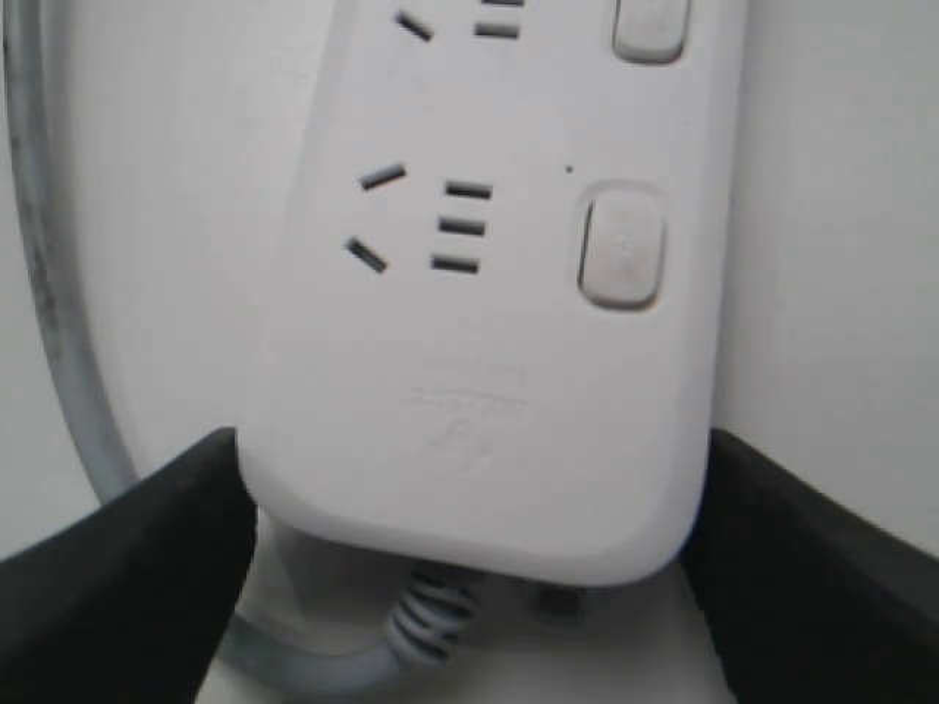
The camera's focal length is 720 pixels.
For alignment with the power strip seen at (x=483, y=365), how should the TCP move sideways and vertically in the tool frame, in meters? Answer in JSON. Count right and up as positive. Answer: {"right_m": 0.00, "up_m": 0.03}
